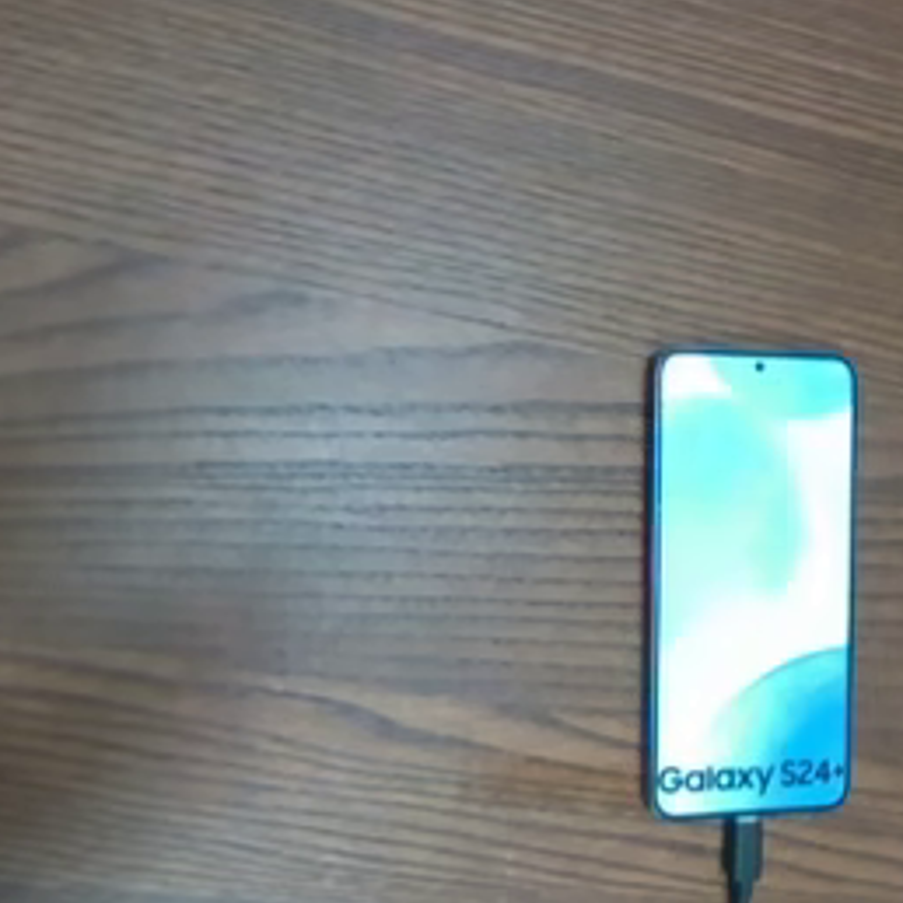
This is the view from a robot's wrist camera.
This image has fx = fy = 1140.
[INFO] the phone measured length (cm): 15.6
